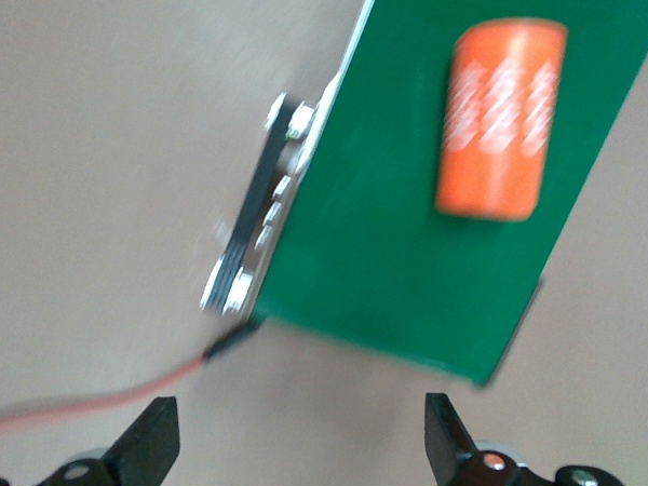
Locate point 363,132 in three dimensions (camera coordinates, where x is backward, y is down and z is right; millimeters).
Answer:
(-213, -56, 20)

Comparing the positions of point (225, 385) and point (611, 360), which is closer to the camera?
point (225, 385)

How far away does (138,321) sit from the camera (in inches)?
11.58

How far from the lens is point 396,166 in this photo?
0.219 meters

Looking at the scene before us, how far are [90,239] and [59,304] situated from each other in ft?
0.168

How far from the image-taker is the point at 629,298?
0.330m

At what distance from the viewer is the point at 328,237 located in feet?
0.736

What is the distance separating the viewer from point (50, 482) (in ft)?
0.330

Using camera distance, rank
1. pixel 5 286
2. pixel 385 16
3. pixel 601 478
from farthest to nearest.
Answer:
pixel 5 286, pixel 385 16, pixel 601 478

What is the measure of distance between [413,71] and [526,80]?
0.053 meters

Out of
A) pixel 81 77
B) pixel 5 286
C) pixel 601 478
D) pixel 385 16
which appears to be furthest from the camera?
pixel 5 286

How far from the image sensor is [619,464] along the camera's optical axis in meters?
0.364

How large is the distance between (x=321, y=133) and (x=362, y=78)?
0.034 meters

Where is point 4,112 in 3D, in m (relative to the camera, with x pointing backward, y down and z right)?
(-0.258, -0.080, -0.196)

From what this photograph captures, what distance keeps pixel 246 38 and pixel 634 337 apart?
377mm

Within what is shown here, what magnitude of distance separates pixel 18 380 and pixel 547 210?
363 mm

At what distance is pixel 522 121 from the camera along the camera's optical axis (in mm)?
190

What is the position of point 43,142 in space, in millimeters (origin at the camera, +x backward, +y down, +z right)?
(-264, -63, -176)

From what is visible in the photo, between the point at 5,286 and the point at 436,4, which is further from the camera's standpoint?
the point at 5,286

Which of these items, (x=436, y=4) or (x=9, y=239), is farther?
(x=9, y=239)

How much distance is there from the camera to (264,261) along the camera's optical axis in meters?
0.229

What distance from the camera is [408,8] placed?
0.664 ft

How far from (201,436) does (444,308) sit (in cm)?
21.2
